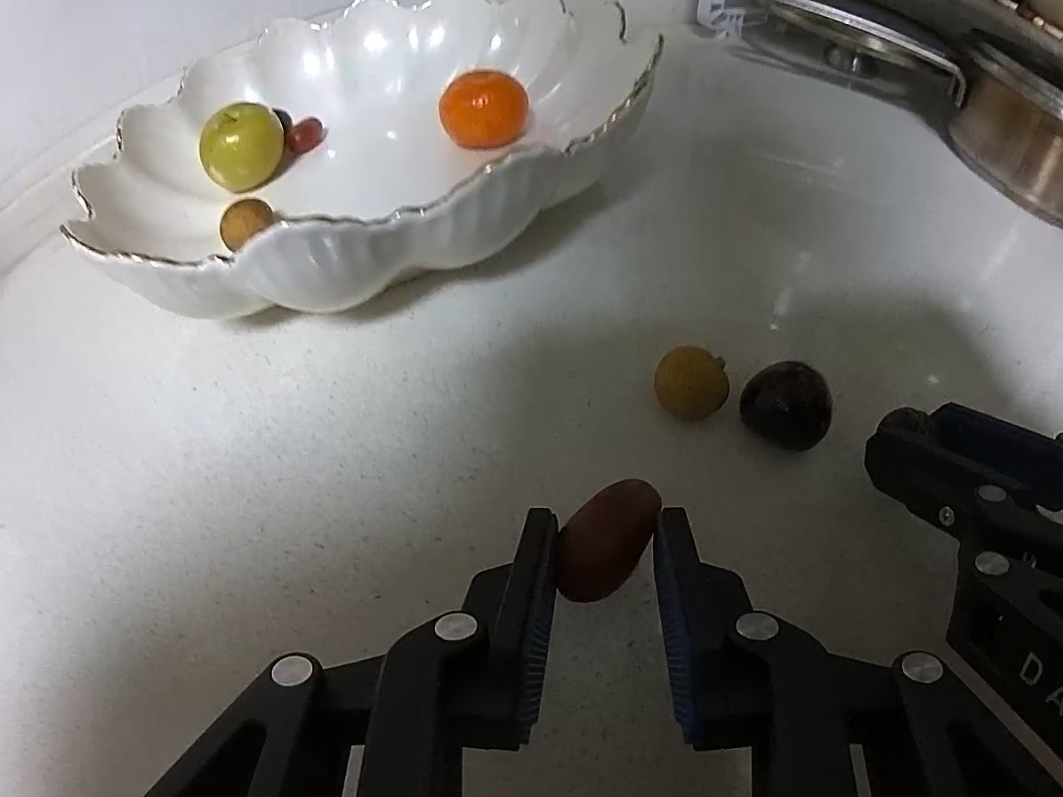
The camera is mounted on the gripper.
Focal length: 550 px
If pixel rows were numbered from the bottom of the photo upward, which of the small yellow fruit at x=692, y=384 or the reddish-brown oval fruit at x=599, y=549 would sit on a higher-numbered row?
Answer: the small yellow fruit
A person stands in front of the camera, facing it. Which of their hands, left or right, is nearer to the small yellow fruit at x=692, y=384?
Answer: left
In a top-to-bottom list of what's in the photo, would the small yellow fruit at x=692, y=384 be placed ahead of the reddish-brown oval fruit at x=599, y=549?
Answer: yes
